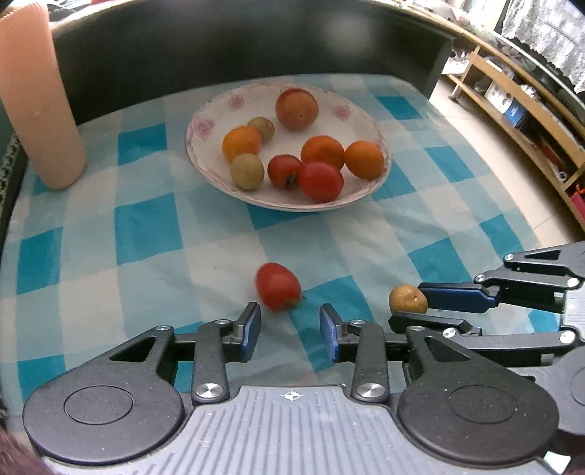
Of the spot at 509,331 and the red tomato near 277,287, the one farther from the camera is the spot at 509,331.
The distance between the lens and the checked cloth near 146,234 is 19 cm.
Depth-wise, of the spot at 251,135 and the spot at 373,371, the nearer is the spot at 373,371.
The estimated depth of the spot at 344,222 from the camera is 22 cm.
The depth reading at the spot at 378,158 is 20 cm.
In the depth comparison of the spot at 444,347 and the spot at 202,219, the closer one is the spot at 444,347.
